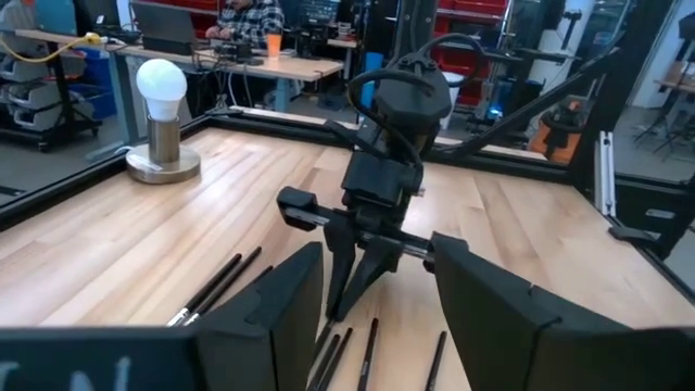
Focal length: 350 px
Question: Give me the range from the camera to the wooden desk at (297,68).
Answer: 1977 millimeters

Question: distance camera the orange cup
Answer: 2137 millimeters

